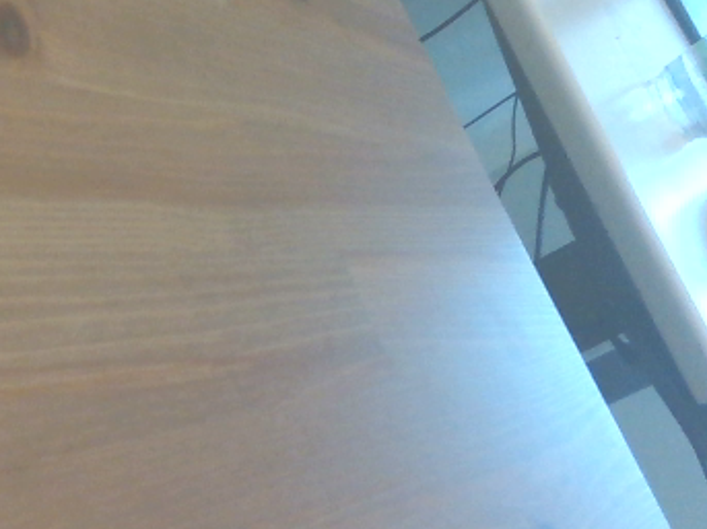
distance camera to the spot at pixel (475, 215): 53 cm
the spot at pixel (417, 439) camera distance: 38 cm
viewer distance to the spot at pixel (141, 301): 30 cm
the spot at pixel (446, 285)/the spot at pixel (106, 285) farther from lens: the spot at pixel (446, 285)
depth reading for the spot at pixel (209, 283): 33 cm
Euclidean the spot at pixel (209, 283)–the spot at pixel (446, 285): 16 cm
